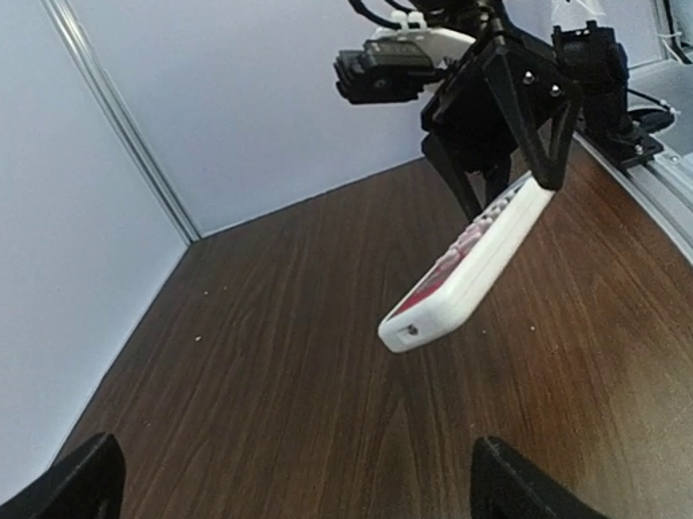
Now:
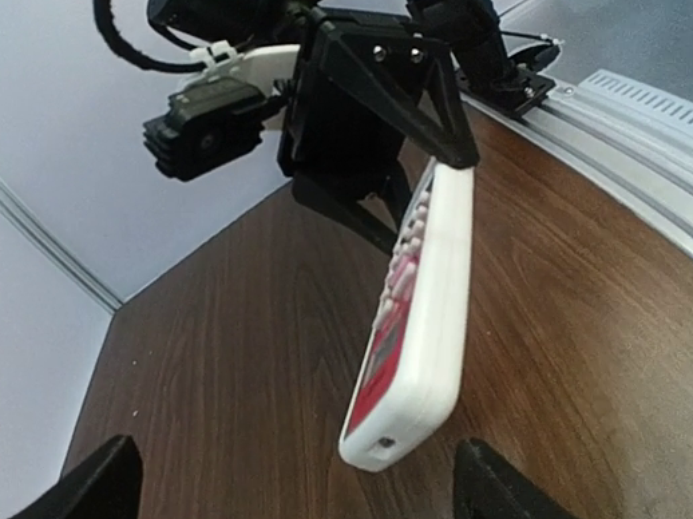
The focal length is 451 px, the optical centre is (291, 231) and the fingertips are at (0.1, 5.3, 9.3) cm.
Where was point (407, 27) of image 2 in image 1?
[559, 64]
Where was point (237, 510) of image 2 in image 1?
[286, 445]
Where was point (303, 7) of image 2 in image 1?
[489, 4]
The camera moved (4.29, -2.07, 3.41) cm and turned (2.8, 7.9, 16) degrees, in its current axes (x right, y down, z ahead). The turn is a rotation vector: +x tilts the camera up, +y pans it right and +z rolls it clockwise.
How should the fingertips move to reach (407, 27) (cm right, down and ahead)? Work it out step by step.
Same point in image 1: (559, 64)
Lens distortion: too large to triangulate
Estimated depth ~ 20.5 cm
Right of the camera ~ 5.8 cm
Down from the camera ~ -10.2 cm
From the fingertips = (right, down, depth) - fingertips = (5.8, -10.2, 20.5) - (0.1, 5.3, 9.3) = (5.7, -15.5, 11.2) cm
Would the fingertips close on that exact spot? no
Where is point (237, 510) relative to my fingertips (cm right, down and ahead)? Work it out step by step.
Same point in image 1: (286, 445)
Lens distortion: too large to triangulate
Estimated depth ~ 30.0 cm
Right of the camera ~ -4.2 cm
Down from the camera ~ 21.5 cm
From the fingertips = (right, down, depth) - fingertips = (-4.2, 21.5, 30.0) - (0.1, 5.3, 9.3) = (-4.3, 16.2, 20.7) cm
Would the fingertips close on that exact spot? no
